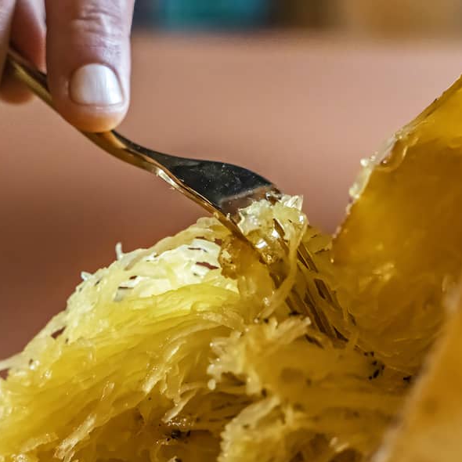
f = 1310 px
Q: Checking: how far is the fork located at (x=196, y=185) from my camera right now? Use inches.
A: Roughly 10.5 inches from the viewpoint.
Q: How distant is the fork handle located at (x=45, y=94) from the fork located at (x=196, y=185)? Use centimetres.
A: They're about 4.8 centimetres apart.
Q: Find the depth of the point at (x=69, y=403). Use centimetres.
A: Its depth is about 26.6 centimetres.
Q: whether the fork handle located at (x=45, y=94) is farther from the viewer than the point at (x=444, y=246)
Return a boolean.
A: true
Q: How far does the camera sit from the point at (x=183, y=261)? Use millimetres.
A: Approximately 281 millimetres.
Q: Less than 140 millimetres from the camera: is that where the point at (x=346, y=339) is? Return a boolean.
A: false
